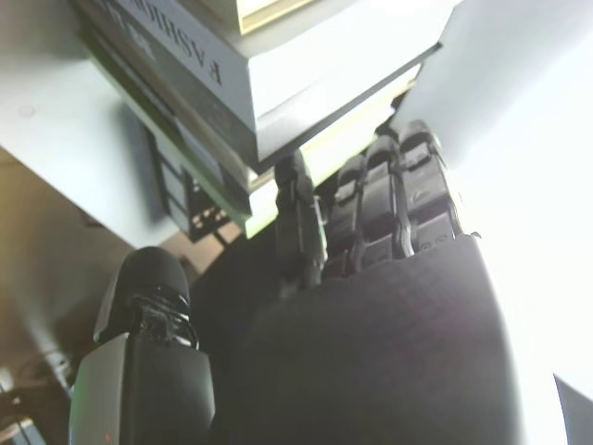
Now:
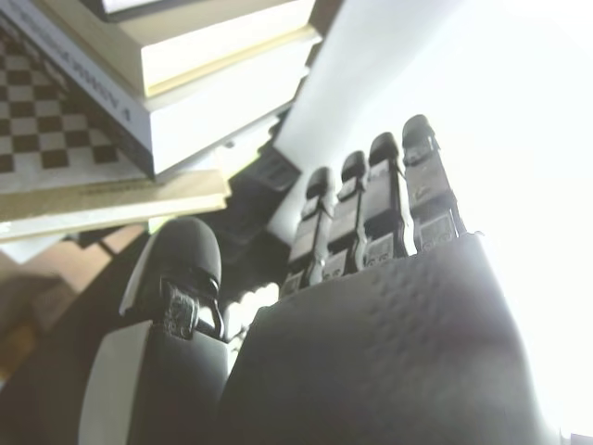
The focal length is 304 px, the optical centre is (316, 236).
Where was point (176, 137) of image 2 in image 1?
[285, 105]
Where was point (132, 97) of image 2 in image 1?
[220, 38]
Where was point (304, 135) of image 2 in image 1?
[430, 107]
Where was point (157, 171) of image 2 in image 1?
[259, 159]
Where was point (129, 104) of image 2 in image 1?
[217, 52]
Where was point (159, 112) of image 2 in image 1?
[261, 58]
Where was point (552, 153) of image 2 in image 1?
out of view
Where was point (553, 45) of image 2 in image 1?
out of view
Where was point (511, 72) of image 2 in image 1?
out of view
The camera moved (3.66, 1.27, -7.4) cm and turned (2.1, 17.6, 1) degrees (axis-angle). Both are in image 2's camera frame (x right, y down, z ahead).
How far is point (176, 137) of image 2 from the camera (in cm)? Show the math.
Same point in image 1: (285, 105)
Lens distortion: small
Without the rotation = (285, 105) rotated by (-2.1, -17.6, -1) degrees = (183, 109)
Shift in y = 109 - 137 = -28 px
Pixels from centre = 109 - 236 = -127 px
Depth = (focal length × move down - pixels from centre × move ahead) / shift = (304 × 1.27 - (-127) × (-7.4)) / (-28) = (386.08 - 939.8) / (-28) = -553.72 / (-28) = 19.8 cm
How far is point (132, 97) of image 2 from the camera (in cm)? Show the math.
Same point in image 1: (220, 38)
Lens distortion: small
Without the rotation = (220, 38) rotated by (-2.1, -17.6, -1) degrees = (102, 26)
Shift in y = 26 - 97 = -71 px
Pixels from centre = 26 - 236 = -210 px
Depth = (focal length × move down - pixels from centre × move ahead) / shift = (304 × 1.27 - (-210) × (-7.4)) / (-71) = (386.08 - 1554) / (-71) = -1167.92 / (-71) = 16.4 cm
